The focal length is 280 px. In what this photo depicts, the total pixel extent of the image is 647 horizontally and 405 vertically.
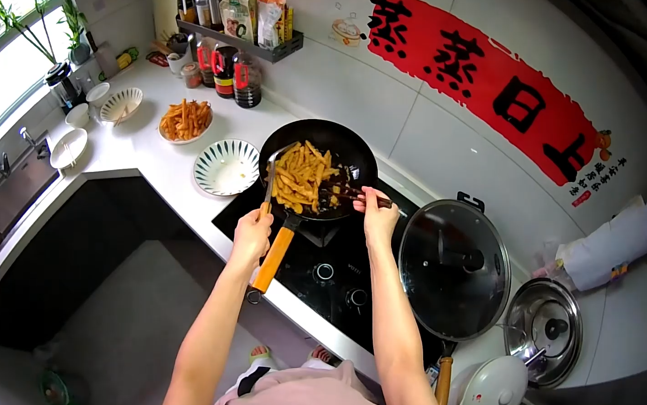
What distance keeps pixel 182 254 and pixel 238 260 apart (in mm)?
1218

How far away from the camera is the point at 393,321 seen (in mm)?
419

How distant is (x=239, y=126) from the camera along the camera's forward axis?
2.971 feet

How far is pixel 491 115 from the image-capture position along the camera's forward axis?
21.71 inches

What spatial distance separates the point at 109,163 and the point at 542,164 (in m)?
1.344

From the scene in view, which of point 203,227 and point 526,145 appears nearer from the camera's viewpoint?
point 526,145

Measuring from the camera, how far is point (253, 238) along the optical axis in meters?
0.434

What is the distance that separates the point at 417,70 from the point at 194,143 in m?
0.725

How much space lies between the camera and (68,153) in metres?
0.733

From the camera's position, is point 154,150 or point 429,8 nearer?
point 429,8

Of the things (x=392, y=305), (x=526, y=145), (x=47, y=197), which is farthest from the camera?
(x=47, y=197)

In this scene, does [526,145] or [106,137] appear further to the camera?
[106,137]

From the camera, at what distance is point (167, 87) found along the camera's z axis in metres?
0.980

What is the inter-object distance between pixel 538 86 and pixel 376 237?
18.79 inches

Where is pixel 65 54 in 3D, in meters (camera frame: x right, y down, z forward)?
(-1.160, -0.698, 0.725)

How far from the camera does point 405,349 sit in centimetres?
38.3

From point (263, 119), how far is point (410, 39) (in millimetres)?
586

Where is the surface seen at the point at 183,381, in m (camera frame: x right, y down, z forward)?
(-0.185, 0.253, 0.296)

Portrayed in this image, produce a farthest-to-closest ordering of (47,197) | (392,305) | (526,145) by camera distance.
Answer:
(47,197) > (526,145) > (392,305)

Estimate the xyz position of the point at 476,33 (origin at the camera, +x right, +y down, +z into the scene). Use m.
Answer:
(0.334, -0.344, 0.443)

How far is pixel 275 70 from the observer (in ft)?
3.107

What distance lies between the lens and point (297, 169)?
0.709 metres

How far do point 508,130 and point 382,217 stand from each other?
0.386 metres
